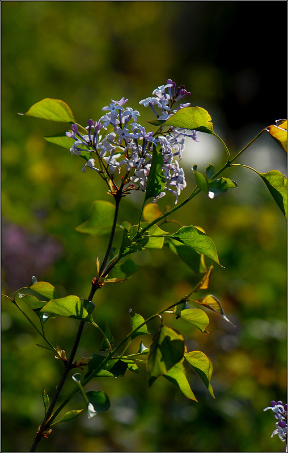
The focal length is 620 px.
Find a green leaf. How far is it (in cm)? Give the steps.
Position in the image: (164, 351)
Endpoints: (149, 386), (174, 329)
Size in pixels = sqrt((174 - 149)**2 + (386 - 329)**2) = 62 px
Actual size ~ 4.5 cm
Distance from the camera = focal length * actual size / size in pixels = 620 * 4.5 / 62 = 45.0 cm
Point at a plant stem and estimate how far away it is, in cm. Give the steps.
Position in the image: (77, 337)
Endpoints: (34, 450), (121, 192)
Size in pixels = sqrt((121 - 34)**2 + (450 - 192)**2) = 272 px
Actual size ~ 22.1 cm
Distance from the camera = focal length * actual size / size in pixels = 620 * 22.1 / 272 = 50.4 cm
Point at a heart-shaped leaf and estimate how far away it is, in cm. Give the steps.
Position in the image: (51, 111)
Endpoints: (19, 113), (72, 114)
Size in pixels = sqrt((72 - 19)**2 + (114 - 113)**2) = 53 px
Actual size ~ 4.5 cm
Distance from the camera = focal length * actual size / size in pixels = 620 * 4.5 / 53 = 52.6 cm
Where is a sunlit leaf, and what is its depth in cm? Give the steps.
Position in the image: (190, 119)
Endpoints: (148, 121), (211, 120)
Size in pixels = sqrt((211 - 148)**2 + (121 - 120)**2) = 63 px
Actual size ~ 5.0 cm
Distance from the camera = focal length * actual size / size in pixels = 620 * 5.0 / 63 = 49.2 cm
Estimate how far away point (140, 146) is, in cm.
52.1
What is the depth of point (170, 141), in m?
0.523
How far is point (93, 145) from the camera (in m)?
0.529
